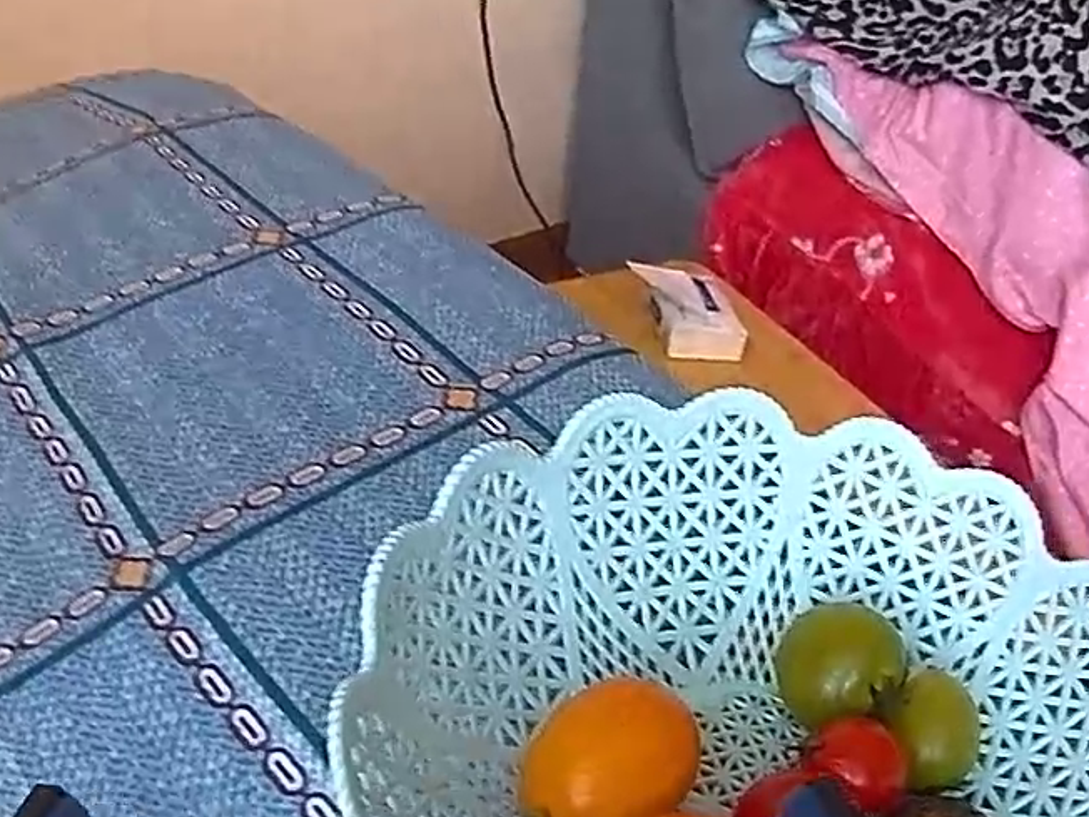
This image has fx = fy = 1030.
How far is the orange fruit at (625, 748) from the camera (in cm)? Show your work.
Real span ≈ 4.3 cm
Edges: (520, 808), (690, 712)
Apparent span = √((690 - 520)² + (808 - 712)²) = 195 px
Distance = focal length · real span / apparent span = 1030 · 4.3 / 195 = 22.7 cm
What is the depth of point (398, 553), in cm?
21.5
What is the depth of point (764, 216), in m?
1.35
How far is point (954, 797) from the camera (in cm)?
24.3
